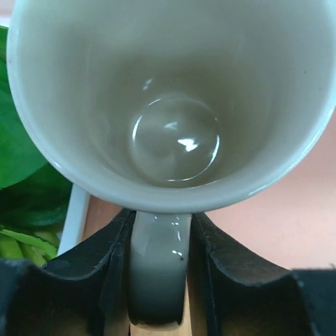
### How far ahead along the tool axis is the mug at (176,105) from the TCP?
Roughly 5.7 cm ahead of the tips.

